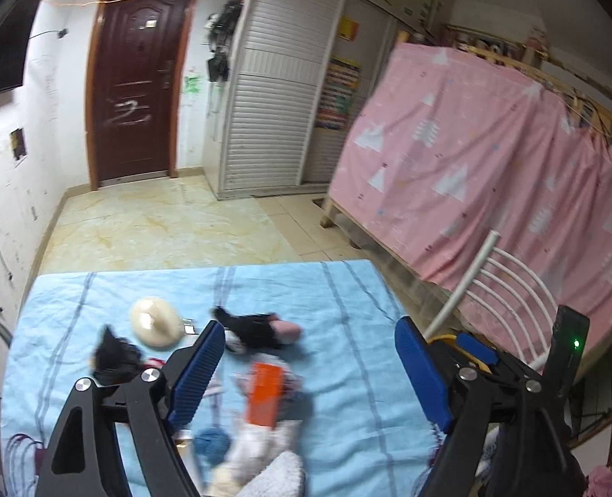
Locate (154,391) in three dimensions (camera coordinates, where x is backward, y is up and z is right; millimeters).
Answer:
(-60, -43, -47)

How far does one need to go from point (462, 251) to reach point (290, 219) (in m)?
1.28

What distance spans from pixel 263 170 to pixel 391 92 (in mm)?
1193

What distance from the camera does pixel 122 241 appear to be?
137.8 cm

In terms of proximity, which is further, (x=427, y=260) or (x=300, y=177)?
(x=300, y=177)

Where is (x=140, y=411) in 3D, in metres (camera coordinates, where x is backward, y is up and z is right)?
(-0.049, -0.044, -0.045)

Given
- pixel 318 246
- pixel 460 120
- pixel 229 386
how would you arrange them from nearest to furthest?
pixel 229 386 → pixel 460 120 → pixel 318 246

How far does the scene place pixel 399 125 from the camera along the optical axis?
1359 millimetres

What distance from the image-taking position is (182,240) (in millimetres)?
1532

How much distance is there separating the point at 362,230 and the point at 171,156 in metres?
1.86

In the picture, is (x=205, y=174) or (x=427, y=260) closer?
(x=427, y=260)

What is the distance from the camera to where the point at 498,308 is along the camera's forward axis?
39.96 inches

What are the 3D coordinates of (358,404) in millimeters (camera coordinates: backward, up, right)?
(-238, -168, 56)

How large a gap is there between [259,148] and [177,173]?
941 mm

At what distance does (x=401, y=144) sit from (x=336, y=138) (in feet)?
3.44

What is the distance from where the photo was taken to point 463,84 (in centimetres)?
101.4

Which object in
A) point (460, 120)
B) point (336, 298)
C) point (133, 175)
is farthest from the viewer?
point (133, 175)

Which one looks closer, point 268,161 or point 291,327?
point 291,327

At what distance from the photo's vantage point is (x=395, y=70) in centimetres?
133.1

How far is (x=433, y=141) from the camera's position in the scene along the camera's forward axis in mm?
1233

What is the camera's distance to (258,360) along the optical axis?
24.0 centimetres

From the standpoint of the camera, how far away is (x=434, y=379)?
0.225ft

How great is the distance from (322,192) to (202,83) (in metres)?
1.60
